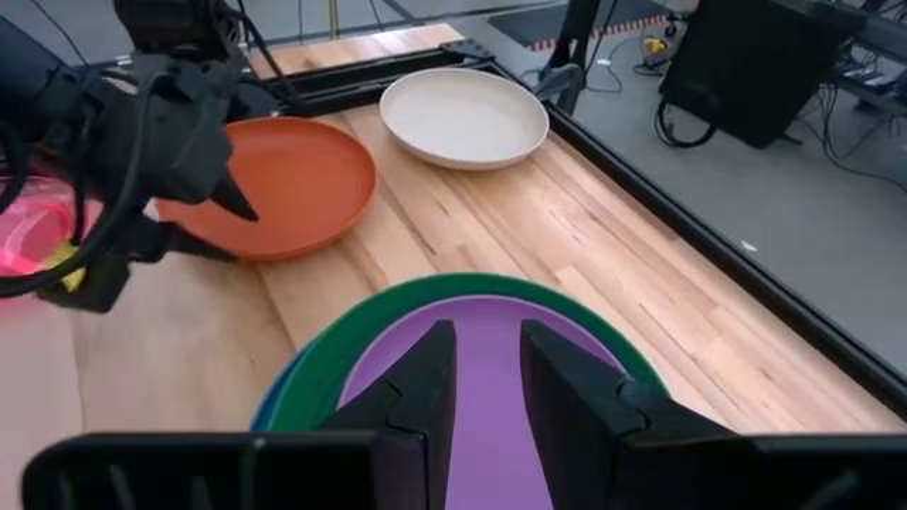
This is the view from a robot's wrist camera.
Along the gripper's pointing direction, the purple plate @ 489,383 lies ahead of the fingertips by 6.6 inches.
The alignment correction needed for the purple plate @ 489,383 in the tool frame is 0.6 inches to the right and 5.3 inches down.
